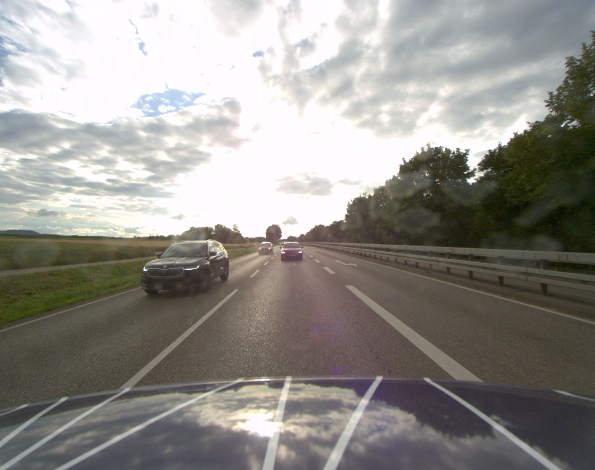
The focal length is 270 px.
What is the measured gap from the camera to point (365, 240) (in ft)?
208

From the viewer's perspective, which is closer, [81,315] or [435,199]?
[81,315]

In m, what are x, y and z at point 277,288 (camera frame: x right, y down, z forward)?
(-0.72, 1.90, 9.43)

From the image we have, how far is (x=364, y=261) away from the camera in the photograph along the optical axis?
19.3m

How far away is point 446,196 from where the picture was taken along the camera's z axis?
103 feet

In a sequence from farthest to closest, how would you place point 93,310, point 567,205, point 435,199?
1. point 435,199
2. point 567,205
3. point 93,310

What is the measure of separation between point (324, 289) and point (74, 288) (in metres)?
10.5

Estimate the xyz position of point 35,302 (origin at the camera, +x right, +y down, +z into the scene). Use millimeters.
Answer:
(-8474, 2198, 8373)

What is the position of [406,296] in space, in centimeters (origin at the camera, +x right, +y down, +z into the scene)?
(313, 177, 775)

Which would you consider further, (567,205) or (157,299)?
(567,205)

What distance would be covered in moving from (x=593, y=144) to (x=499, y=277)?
17133 mm

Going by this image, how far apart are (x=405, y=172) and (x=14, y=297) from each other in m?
39.2

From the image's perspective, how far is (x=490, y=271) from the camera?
7.79 metres

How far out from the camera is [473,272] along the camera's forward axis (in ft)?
28.6

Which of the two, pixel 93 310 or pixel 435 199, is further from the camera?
pixel 435 199

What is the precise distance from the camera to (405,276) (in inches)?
457

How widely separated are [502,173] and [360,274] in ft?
59.8

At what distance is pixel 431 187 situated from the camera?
32616mm

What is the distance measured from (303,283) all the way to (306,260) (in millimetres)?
11283

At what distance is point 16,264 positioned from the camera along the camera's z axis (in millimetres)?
13465

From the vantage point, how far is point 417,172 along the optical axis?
35207mm

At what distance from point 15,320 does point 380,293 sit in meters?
9.31

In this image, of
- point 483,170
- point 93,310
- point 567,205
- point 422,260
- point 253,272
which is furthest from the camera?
point 483,170
